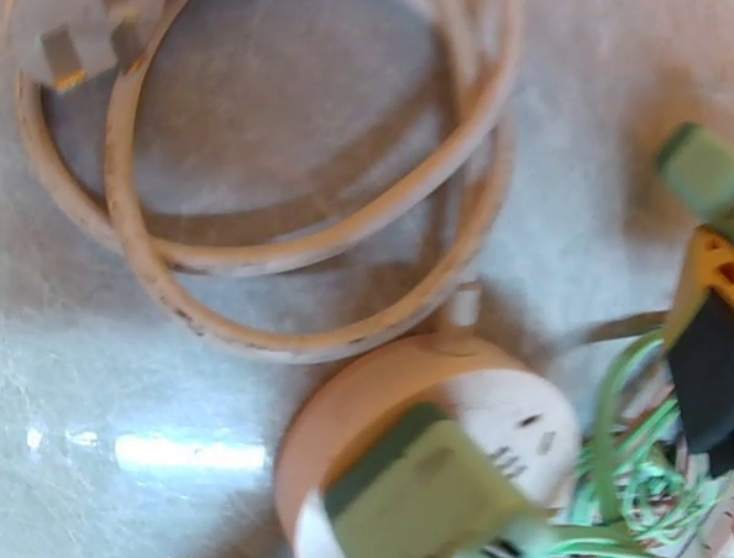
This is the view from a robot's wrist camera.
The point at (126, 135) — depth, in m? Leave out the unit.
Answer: 0.113
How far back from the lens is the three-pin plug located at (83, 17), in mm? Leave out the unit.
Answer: 84
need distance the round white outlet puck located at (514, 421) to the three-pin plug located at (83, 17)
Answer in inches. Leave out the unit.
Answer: 6.0
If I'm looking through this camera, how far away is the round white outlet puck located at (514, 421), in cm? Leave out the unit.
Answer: 14.4
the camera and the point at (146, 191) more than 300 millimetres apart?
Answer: no
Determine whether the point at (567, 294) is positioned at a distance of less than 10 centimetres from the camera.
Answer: no
